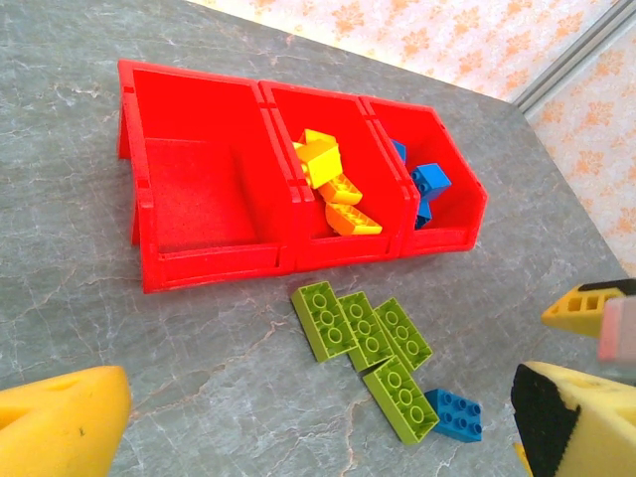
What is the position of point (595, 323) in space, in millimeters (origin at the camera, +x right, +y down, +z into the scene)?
(196, 58, 268)

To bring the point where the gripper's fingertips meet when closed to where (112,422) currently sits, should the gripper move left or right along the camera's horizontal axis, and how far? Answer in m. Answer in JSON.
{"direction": "left", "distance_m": 0.048}

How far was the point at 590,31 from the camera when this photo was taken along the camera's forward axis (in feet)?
2.469

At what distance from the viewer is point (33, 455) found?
68 mm

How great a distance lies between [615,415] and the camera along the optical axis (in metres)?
0.064

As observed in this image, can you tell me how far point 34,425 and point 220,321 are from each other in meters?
0.250

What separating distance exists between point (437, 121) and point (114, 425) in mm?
477

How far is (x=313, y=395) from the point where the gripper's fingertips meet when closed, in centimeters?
24.0

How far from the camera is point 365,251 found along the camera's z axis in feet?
1.214

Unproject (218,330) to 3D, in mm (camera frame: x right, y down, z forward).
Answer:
(-75, 72, 309)

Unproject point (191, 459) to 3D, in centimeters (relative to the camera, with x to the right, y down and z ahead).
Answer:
(-8.1, 14.6, 25.7)

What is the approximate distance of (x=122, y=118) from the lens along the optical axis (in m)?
0.303

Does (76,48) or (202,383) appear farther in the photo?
(76,48)

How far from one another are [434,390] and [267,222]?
21.2cm

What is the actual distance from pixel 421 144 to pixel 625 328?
355 mm

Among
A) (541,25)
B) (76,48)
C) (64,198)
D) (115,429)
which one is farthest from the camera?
(541,25)

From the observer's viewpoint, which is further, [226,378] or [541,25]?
[541,25]

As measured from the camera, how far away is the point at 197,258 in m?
0.285

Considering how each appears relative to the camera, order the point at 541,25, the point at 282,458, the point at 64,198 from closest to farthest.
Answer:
the point at 282,458 → the point at 64,198 → the point at 541,25

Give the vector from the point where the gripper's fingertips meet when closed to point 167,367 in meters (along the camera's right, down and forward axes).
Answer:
(-0.106, 0.057, 0.186)

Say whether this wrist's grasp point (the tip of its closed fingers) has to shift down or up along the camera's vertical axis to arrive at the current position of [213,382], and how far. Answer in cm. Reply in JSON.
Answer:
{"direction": "down", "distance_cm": 7.1}

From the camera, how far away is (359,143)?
0.422 meters

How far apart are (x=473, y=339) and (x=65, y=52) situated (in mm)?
519

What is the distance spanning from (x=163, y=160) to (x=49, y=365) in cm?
19.8

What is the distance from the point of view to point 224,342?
12.07 inches

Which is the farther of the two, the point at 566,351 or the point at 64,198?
the point at 566,351

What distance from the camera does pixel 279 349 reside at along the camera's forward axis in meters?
0.323
